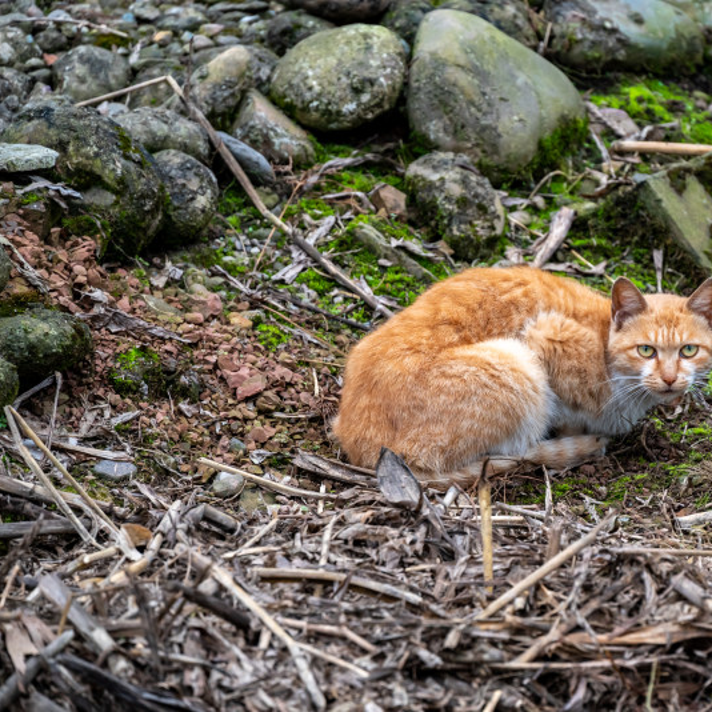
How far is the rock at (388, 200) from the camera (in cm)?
742.2
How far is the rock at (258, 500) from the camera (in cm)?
485.5
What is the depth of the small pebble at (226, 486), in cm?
489.5
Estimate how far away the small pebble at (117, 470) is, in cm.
476.2
